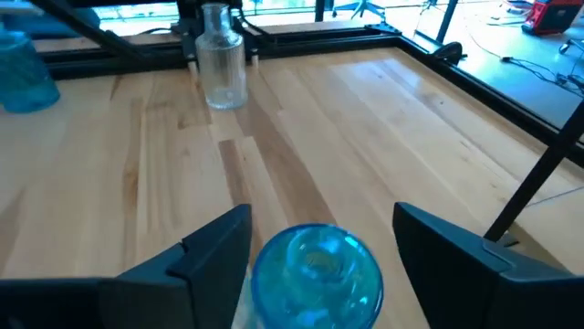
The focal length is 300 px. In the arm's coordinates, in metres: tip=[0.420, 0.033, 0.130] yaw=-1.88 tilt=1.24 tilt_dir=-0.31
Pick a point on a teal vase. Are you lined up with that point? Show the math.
Teal vase: at (318, 273)
Where the gripper would land if it went straight down: (317, 290)
Error right in the image ≈ 0.001 m
Error up in the image ≈ 0.008 m
Image right, in the arm's axes = (cos(yaw), sin(yaw)) = (cos(-1.88), sin(-1.88)) = (-0.304, -0.953)
Image up, in the arm's axes = (-sin(yaw), cos(yaw)) = (0.953, -0.304)
Move = error right * image right + error up * image up = 0.001 * (-0.304, -0.953) + 0.008 * (0.953, -0.304) = (0.007, -0.003) m
New position = tip + move = (0.420, 0.033) + (0.007, -0.003) = (0.427, 0.030) m
Length of the move = sqrt(0.007^2 + (-0.003)^2) = 0.008 m
Lined up (within 0.02 m)? 0.008 < 0.02, so yes
